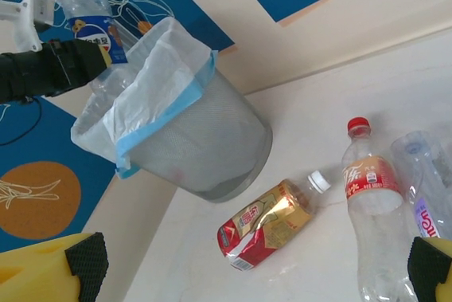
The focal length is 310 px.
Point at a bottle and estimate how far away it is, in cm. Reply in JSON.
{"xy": [377, 210], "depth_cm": 34.5}
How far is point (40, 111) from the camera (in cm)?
66.7
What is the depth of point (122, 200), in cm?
76.7
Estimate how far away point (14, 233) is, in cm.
61.4
